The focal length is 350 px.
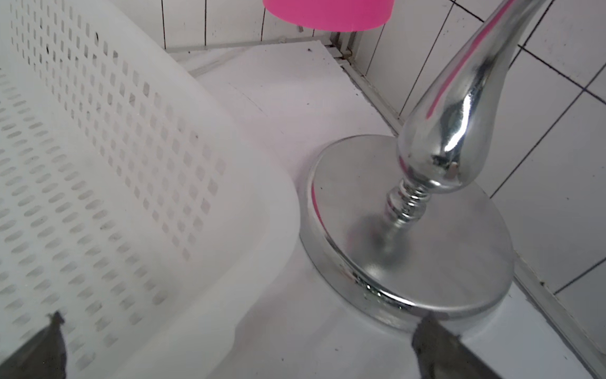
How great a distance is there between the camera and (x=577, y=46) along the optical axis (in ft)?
0.859

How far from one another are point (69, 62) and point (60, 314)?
160 millimetres

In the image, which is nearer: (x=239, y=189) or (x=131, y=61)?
(x=239, y=189)

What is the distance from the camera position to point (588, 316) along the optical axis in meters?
0.296

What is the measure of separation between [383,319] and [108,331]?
0.524ft

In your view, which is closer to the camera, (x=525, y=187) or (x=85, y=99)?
(x=85, y=99)

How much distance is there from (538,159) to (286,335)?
0.745 ft

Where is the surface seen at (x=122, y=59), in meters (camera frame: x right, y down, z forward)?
(-0.105, -0.070, 0.184)

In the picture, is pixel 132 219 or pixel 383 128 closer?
pixel 132 219

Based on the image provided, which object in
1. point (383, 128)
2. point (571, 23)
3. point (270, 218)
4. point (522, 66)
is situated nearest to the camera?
point (270, 218)

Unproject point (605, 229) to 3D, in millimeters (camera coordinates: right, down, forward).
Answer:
(193, 21, 277)

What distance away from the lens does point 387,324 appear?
23.6 cm

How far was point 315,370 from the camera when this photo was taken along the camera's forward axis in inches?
8.34

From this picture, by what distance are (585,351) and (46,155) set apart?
399 millimetres

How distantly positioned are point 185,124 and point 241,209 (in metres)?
0.050

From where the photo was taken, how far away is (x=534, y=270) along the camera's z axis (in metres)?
0.317

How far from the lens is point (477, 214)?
28.6 cm

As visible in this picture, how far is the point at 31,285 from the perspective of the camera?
0.190 metres

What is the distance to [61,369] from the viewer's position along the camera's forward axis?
0.090 metres

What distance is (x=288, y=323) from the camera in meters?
0.223

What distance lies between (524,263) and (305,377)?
0.210 metres

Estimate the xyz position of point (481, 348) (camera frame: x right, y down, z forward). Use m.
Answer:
(0.098, 0.083, 0.238)

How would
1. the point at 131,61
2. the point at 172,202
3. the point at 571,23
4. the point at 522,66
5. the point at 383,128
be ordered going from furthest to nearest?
the point at 383,128 > the point at 522,66 > the point at 571,23 > the point at 172,202 > the point at 131,61
